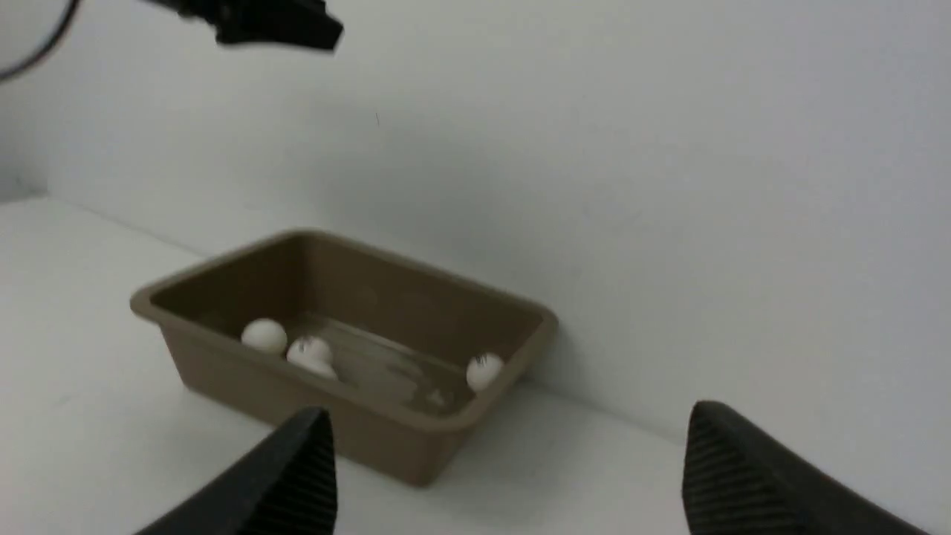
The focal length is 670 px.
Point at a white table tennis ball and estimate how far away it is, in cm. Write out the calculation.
Pixel: (265, 335)
Edge pixels: (246, 327), (286, 343)
Apparent size = sqrt((286 - 246)^2 + (343 - 327)^2) = 43 px
True size ≈ 3.9 cm
Distance from the camera = focal length * true size / apparent size = 670 * 3.9 / 43 = 60.8 cm
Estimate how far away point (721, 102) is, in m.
0.52
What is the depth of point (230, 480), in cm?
9.0
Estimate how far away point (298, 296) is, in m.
0.71
